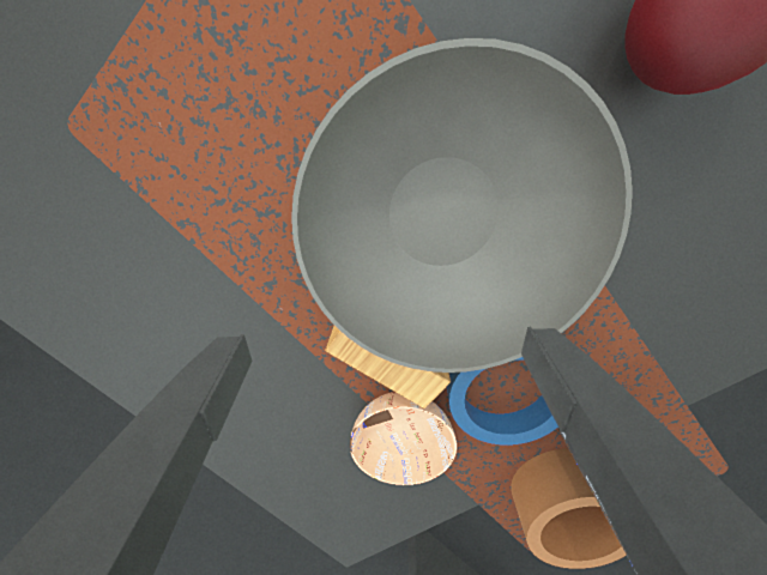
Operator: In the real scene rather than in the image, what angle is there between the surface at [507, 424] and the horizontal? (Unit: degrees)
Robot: 90 deg
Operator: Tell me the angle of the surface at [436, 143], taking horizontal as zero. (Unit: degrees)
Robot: 31 deg
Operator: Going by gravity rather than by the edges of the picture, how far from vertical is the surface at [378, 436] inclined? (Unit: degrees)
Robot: 90 deg
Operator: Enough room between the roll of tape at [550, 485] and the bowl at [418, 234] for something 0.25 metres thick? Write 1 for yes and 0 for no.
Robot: 0
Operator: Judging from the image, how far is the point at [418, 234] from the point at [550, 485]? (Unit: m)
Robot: 0.25 metres
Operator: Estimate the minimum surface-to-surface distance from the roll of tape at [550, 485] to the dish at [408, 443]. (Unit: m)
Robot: 0.08 metres
